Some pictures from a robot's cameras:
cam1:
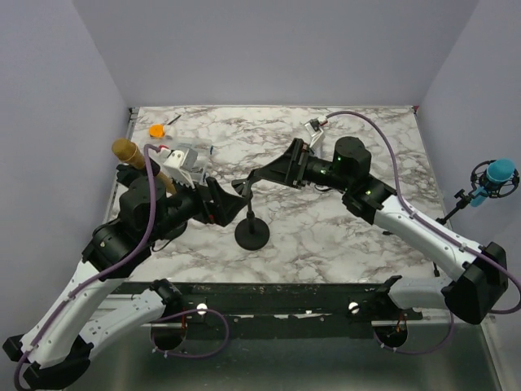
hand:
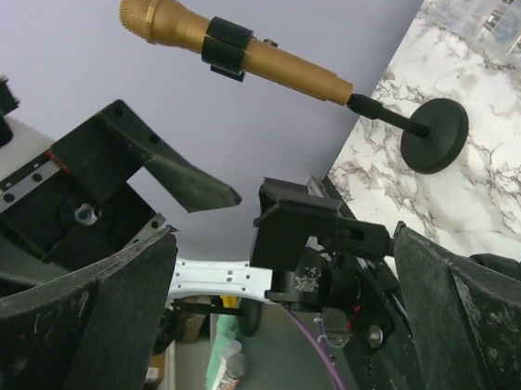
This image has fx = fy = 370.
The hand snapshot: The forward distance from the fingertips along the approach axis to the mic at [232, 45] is 23.9 centimetres.
